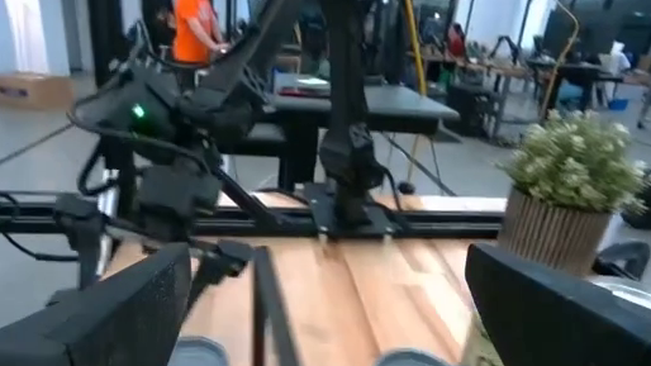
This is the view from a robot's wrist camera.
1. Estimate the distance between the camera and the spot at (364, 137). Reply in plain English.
62.1 cm.
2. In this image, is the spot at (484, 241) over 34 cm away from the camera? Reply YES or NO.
YES.
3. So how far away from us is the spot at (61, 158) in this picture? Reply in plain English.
Depth: 304.9 cm.
